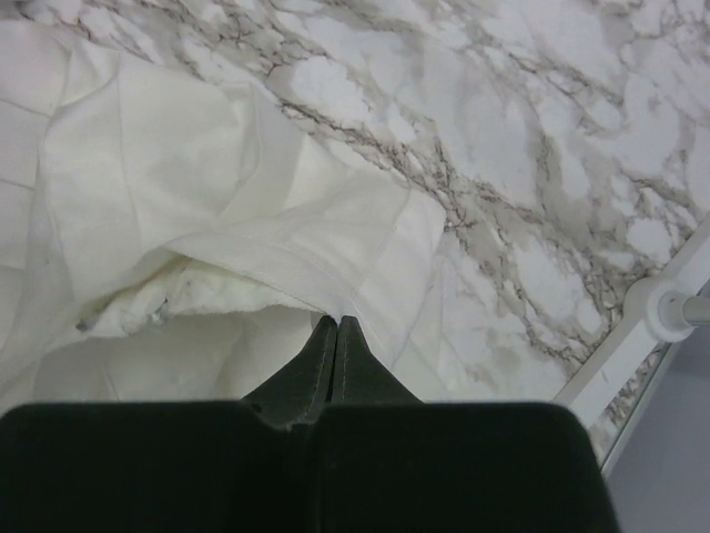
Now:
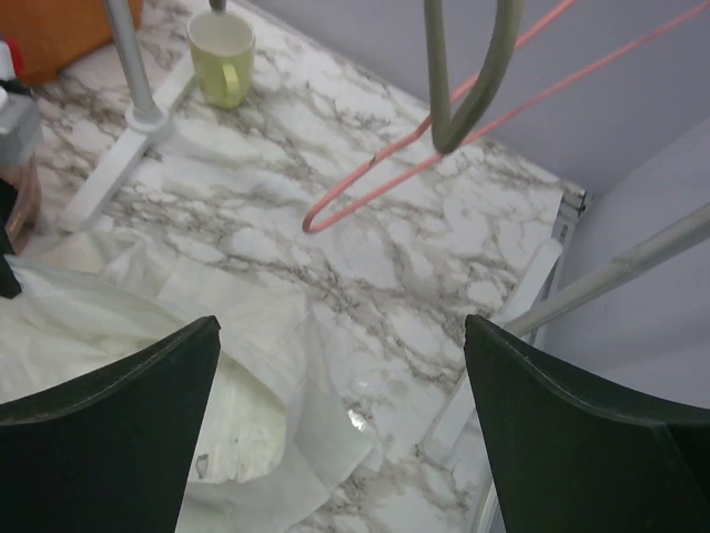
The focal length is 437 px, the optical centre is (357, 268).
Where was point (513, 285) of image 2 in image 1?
[690, 234]
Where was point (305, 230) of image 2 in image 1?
[414, 81]
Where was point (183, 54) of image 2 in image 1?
out of view
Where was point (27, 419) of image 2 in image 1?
on the gripper
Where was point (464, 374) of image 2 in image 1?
[599, 355]
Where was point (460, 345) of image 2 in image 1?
[601, 310]
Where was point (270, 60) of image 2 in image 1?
out of view
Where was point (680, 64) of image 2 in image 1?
out of view
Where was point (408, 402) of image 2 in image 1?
[515, 381]
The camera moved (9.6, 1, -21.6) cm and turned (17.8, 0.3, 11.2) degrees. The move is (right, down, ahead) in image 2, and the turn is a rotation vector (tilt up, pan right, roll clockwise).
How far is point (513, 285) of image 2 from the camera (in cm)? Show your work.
Same point in image 1: (690, 234)
Lens distortion: small
Corrected for the turn = (690, 234) rotated by (-17.8, -0.3, -11.2) degrees = (687, 306)
Parallax in x = 687 − 513 = 174 px
Pixels from centre = 687 − 357 = 330 px
Depth = (focal length × move right − pixels from centre × move ahead) ÷ parallax = (437 × 9.6 − 330 × (-21.6)) ÷ 174 = (4195.2 − (-7128)) ÷ 174 = 11323.2 ÷ 174 = 65.1 cm
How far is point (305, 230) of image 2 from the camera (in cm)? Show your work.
Same point in image 1: (414, 81)
Lens distortion: small
Corrected for the turn = (414, 81) rotated by (-17.8, -0.3, -11.2) degrees = (385, 220)
Parallax in x = 385 − 305 = 80 px
Pixels from centre = 385 − 357 = 28 px
Depth = (focal length × move right − pixels from centre × move ahead) ÷ parallax = (437 × 9.6 − 28 × (-21.6)) ÷ 80 = (4195.2 − (-604.8)) ÷ 80 = 4800 ÷ 80 = 60.0 cm
